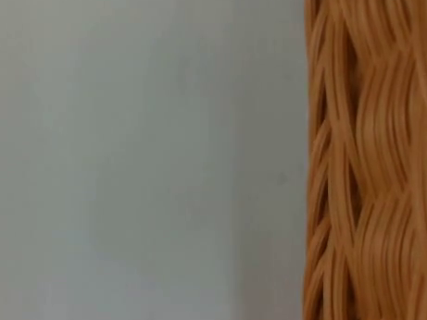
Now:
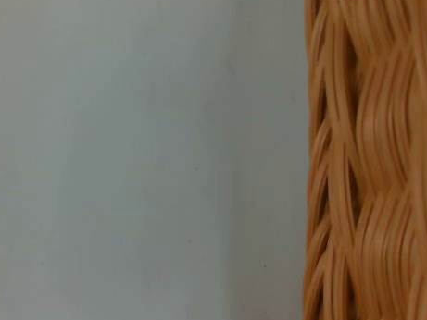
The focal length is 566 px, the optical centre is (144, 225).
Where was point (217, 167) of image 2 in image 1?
[167, 186]
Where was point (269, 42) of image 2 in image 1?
[216, 57]
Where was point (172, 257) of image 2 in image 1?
[124, 278]
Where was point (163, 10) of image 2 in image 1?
[104, 34]
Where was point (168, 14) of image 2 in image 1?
[109, 37]
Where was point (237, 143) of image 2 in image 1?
[187, 161]
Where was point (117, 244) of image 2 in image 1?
[66, 269]
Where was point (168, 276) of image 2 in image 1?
[120, 297]
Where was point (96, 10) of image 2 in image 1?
[35, 39]
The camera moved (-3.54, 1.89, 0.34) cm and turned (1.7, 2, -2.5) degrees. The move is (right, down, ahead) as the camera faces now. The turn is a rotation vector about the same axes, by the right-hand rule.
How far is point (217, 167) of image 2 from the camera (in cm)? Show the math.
Match in image 1: (167, 186)
Lens distortion: small
Without the rotation = (167, 186) rotated by (-1.7, -2, 2.5) degrees = (149, 203)
Disparity in x = 149 - 217 = -68 px
Pixels from centre = 149 - 144 = 5 px
Depth = (focal length * move right - pixels from centre * move ahead) / disparity = (566 * (-3.54) - 5 * 0.34) / (-68) = (-2003.64 - 1.7) / (-68) = -2005.34 / (-68) = 29.5 cm
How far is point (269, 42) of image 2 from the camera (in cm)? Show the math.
Match in image 1: (216, 57)
Lens distortion: small
Without the rotation = (216, 57) rotated by (-1.7, -2, 2.5) degrees = (202, 79)
Disparity in x = 202 - 269 = -67 px
Pixels from centre = 202 - 144 = 58 px
Depth = (focal length * move right - pixels from centre * move ahead) / disparity = (566 * (-3.54) - 58 * 0.34) / (-67) = (-2003.64 - 19.72) / (-67) = -2023.36 / (-67) = 30.2 cm
